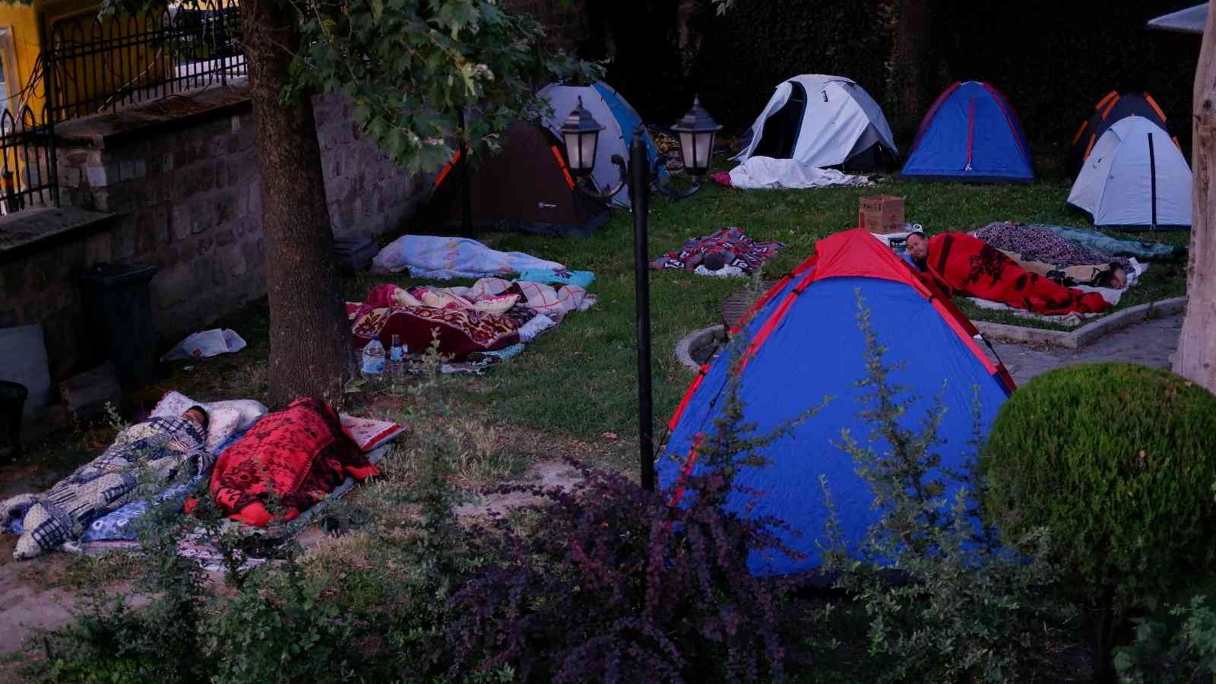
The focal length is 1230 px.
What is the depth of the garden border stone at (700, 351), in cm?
818.8
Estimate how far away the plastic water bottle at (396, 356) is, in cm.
778.9
